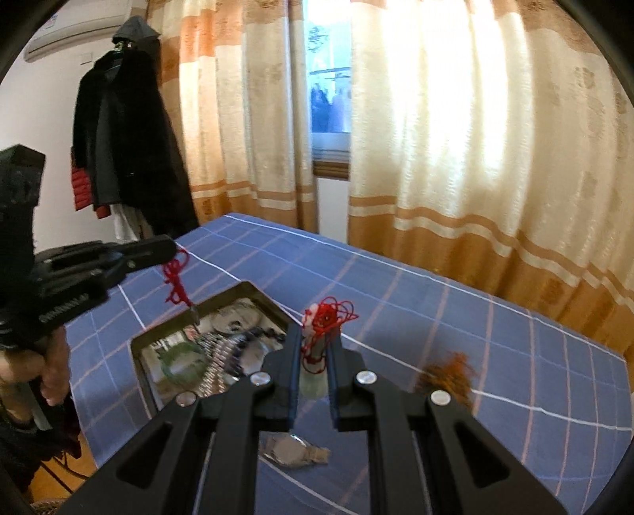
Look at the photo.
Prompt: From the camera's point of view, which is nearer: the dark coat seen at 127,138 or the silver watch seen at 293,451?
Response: silver watch

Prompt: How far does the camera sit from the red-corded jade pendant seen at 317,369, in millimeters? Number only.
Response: 117

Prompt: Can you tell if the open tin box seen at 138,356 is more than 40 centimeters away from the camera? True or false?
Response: false

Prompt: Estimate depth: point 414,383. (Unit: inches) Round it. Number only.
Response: 10

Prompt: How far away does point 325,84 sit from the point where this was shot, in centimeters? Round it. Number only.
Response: 120

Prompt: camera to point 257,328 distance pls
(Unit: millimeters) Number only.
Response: 294

